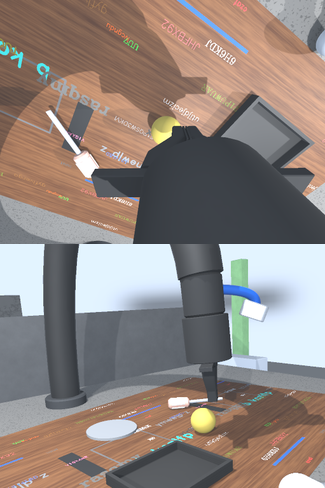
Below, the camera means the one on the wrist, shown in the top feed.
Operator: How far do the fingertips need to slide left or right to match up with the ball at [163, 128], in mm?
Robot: Around 20 millimetres left.
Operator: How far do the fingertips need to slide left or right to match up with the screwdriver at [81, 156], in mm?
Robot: Around 137 millimetres left.
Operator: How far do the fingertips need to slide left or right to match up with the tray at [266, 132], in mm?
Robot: Around 132 millimetres right.
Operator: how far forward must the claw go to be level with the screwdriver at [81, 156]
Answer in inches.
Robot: I'd say 1.5 inches.
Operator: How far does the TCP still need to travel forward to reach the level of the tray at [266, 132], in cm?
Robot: 5.3 centimetres along the approach axis.
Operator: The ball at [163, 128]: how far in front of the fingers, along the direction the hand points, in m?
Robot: Close to 0.023 metres.
